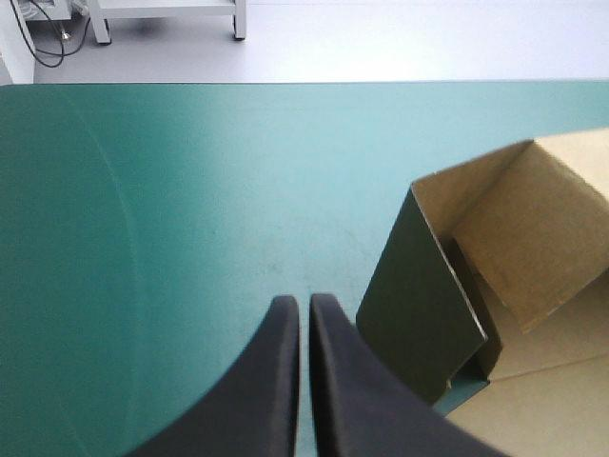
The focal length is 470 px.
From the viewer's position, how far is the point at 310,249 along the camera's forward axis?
486mm

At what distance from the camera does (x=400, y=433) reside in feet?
0.205

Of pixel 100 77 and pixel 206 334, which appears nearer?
pixel 206 334

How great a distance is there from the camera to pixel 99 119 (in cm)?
58.5

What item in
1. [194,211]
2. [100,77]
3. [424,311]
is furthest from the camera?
[100,77]

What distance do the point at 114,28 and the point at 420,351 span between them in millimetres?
2001

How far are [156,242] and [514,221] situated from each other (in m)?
0.329

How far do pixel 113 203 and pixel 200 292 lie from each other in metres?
0.146

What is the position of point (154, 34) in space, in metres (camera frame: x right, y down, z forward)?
(-0.595, -0.696, 1.934)

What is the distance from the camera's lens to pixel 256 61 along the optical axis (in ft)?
5.976

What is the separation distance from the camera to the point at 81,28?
193.2 centimetres

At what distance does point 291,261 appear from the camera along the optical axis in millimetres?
476

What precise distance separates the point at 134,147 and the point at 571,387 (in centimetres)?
51.1

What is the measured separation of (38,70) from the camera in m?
1.739

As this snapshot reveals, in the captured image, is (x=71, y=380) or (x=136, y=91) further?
(x=136, y=91)

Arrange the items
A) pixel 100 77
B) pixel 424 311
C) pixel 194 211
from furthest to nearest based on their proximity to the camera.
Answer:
pixel 100 77, pixel 194 211, pixel 424 311

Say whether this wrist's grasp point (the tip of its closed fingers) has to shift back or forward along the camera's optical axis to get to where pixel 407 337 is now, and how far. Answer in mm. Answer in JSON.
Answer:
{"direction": "forward", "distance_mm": 223}

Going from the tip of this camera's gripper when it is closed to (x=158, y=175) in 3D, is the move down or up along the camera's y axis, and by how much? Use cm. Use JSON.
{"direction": "up", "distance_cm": 6.5}

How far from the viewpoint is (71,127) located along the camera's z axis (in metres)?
0.571

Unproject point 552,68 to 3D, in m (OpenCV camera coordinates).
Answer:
(0.957, -0.522, 1.809)

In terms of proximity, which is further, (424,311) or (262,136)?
(262,136)

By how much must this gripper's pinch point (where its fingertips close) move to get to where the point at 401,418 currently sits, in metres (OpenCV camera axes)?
(0.013, -0.002, -0.053)

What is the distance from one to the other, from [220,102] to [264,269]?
0.874 ft

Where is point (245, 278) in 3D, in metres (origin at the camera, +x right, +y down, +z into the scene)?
(-0.053, 0.072, 0.458)

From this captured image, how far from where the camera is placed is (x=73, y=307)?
42.3 cm

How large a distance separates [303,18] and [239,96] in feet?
4.944

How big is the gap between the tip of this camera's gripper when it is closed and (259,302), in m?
0.331
